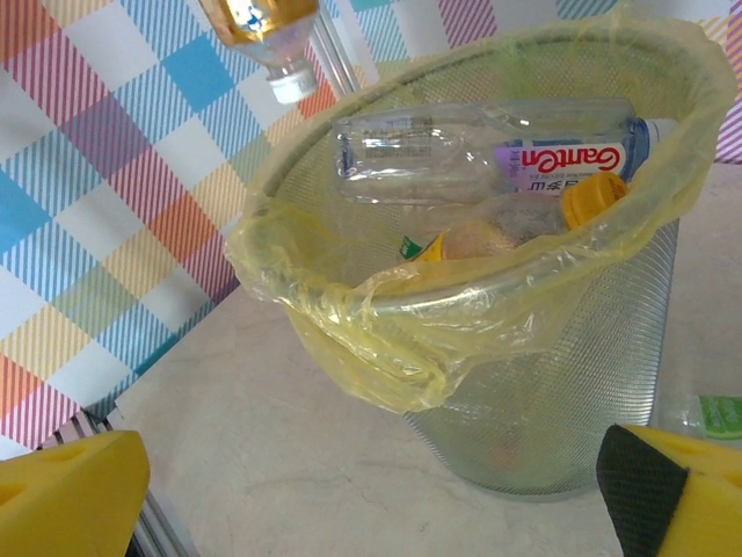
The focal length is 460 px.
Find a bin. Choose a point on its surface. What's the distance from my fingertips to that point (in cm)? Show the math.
Where the fingertips would meet: pixel (372, 451), depth ≈ 9.3 cm
Bin: pixel (511, 356), depth ≈ 21.1 cm
Ahead = object depth − fingertip depth = 21.1 − 9.3 = 11.8 cm
Right of the fingertips ≈ 6.6 cm
Down from the fingertips ≈ 0.1 cm
Total distance = √(ahead² + right² + down²) = √(11.8² + 6.6² + 0.1²) = 13.5 cm
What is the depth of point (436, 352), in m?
0.210
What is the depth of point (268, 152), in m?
0.829
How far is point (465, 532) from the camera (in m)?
0.375
